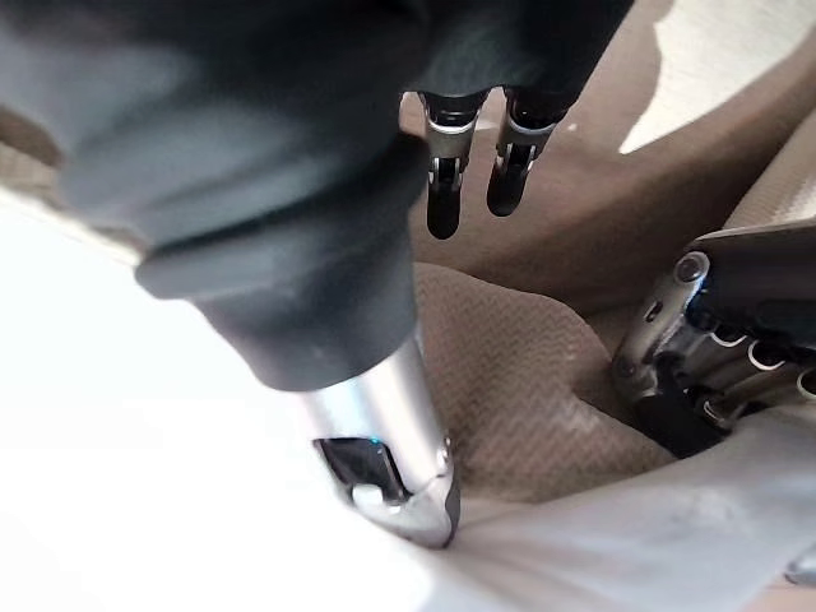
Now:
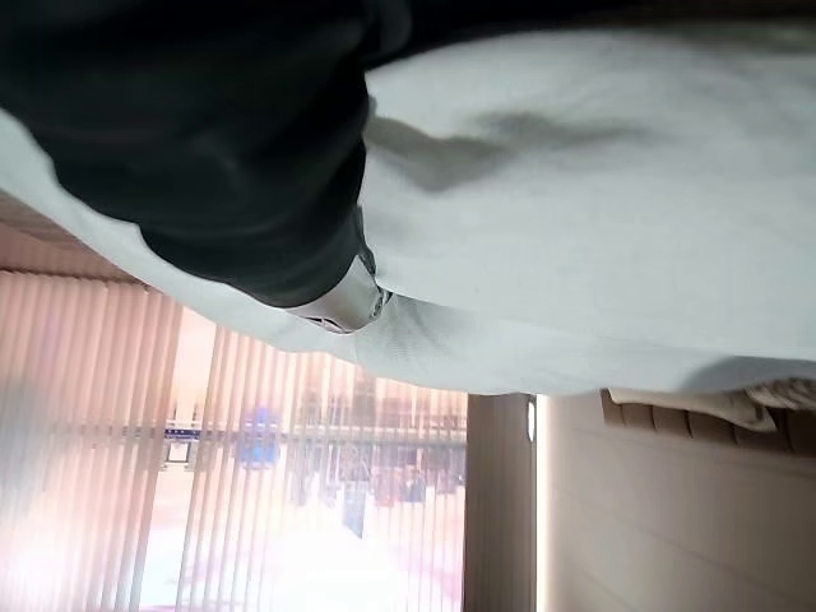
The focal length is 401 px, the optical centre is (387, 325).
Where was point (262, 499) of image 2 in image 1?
out of view
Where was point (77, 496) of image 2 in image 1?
out of view
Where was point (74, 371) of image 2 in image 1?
out of view
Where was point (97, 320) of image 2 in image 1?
out of view
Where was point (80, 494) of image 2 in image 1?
out of view
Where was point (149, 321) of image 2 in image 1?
out of view
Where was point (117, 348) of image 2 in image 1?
out of view
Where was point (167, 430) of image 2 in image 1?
out of view
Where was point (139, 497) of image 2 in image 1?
out of view
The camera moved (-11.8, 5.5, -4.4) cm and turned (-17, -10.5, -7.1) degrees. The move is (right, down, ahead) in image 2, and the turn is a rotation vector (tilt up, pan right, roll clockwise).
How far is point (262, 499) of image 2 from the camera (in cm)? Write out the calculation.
Match in image 1: out of view, so can't triangulate
Depth by eye ~ 174.5 cm
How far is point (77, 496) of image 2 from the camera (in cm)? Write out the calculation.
Match in image 1: out of view, so can't triangulate
Depth by eye ~ 163.9 cm
